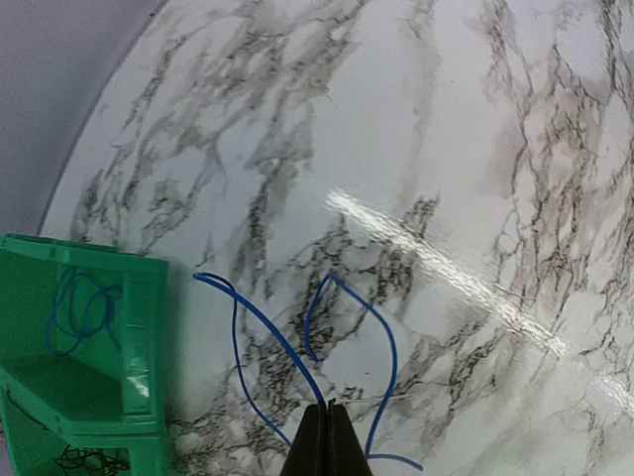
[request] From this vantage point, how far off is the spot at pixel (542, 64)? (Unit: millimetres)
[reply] About 170 mm.
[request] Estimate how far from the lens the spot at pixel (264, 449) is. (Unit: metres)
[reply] About 0.201 m.
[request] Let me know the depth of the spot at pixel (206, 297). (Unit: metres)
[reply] About 0.217 m.
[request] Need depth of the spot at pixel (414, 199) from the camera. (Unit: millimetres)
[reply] About 188 mm.
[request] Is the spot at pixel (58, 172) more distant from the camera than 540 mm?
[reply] No.
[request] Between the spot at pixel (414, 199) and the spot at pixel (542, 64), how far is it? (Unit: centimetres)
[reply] About 13.6 cm.
